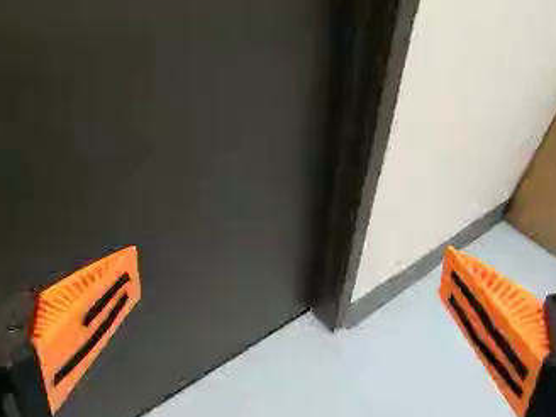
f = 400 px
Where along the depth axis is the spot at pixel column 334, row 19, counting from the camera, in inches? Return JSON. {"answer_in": 20.2}
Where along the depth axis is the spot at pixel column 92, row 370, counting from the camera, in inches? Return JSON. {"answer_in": 25.1}
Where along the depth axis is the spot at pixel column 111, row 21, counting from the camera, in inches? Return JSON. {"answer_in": 14.2}
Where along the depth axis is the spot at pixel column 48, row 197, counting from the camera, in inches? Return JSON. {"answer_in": 16.8}
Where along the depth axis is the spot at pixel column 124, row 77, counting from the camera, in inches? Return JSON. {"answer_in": 15.7}
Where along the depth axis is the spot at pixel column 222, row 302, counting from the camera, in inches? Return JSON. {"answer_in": 28.9}
